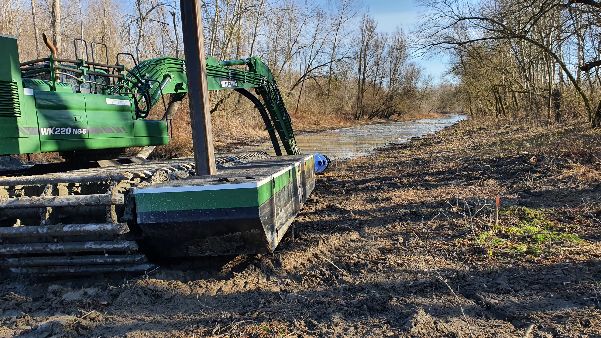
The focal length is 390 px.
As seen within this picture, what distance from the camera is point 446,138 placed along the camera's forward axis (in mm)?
17906

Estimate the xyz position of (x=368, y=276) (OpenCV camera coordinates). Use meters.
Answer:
(0.61, 0.96, 3.45)

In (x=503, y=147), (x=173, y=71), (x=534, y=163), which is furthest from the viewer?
(x=503, y=147)

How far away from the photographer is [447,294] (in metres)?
3.02

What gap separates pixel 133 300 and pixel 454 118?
66.1m

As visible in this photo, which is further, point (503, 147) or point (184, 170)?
point (503, 147)

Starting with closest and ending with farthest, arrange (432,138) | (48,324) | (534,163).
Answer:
(48,324) < (534,163) < (432,138)

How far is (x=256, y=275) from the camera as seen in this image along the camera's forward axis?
11.8ft

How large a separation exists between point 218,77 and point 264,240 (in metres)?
3.98

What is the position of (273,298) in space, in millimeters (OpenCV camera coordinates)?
(-218, 1052, 3143)

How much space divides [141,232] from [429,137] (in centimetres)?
1837

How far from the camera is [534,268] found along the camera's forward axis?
3.38 m

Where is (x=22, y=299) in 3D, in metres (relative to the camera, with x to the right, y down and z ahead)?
(-2.39, 1.12, 3.33)

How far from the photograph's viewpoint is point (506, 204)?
5.31 meters

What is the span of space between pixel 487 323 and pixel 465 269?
96 centimetres

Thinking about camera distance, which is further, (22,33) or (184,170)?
(22,33)

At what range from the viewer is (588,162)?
7156 mm

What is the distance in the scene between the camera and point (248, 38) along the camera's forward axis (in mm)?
24641

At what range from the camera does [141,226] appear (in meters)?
3.33

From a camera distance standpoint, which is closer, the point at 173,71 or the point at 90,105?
the point at 90,105

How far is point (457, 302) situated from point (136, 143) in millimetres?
4121

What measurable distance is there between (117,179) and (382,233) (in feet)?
9.76

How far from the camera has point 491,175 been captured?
747cm
